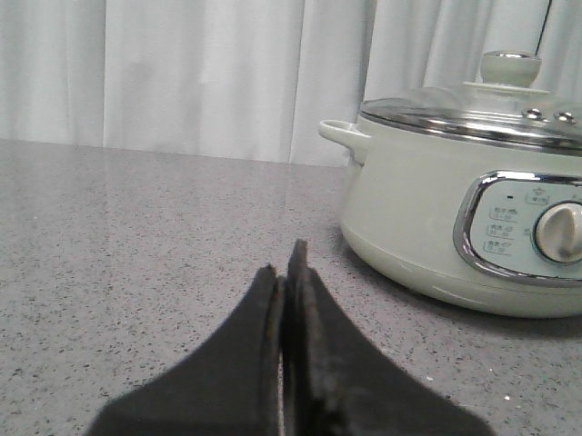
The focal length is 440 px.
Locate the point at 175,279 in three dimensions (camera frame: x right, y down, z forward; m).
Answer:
(-0.091, 0.063, 0.347)

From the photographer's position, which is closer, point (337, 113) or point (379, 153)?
point (379, 153)

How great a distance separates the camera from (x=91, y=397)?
224 millimetres

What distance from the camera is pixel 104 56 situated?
2.295 feet

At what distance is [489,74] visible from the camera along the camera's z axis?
14.87 inches

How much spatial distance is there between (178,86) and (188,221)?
34.0cm

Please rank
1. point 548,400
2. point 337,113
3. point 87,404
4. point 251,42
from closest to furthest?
point 87,404
point 548,400
point 251,42
point 337,113

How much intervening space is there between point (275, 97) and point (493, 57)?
428 millimetres

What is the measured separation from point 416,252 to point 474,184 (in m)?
0.064

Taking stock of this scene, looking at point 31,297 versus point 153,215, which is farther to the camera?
point 153,215

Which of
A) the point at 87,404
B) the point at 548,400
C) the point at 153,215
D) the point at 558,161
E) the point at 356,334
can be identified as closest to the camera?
the point at 356,334

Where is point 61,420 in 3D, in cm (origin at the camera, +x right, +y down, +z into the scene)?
(-10.7, 10.3, 20.8)

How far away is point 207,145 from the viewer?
76.9cm

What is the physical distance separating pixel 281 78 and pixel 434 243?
495 millimetres

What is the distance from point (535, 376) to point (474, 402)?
5.6 centimetres

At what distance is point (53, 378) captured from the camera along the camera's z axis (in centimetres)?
23.4

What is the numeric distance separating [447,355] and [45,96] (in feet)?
2.314

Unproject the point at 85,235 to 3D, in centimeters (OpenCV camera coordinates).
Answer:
(-18.9, 3.5, 41.0)

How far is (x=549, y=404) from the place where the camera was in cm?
25.1

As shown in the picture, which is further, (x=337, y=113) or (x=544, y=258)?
(x=337, y=113)

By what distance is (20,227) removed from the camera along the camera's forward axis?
414 mm

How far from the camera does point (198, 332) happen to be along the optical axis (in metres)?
0.283

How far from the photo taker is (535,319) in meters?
0.341
